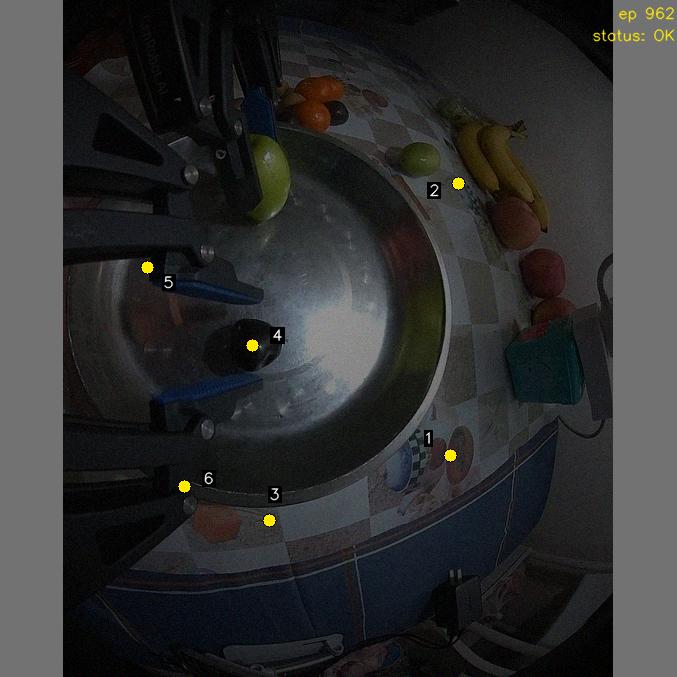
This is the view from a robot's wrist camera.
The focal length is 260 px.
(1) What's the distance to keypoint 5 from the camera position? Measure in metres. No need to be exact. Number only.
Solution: 0.13
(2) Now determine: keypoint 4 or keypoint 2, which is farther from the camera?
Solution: keypoint 2
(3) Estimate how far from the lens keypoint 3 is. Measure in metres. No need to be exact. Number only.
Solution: 0.13
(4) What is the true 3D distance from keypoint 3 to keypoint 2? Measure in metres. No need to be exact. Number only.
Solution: 0.39
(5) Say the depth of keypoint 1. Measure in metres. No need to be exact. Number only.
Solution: 0.18
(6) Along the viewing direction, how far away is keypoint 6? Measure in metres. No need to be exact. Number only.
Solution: 0.07
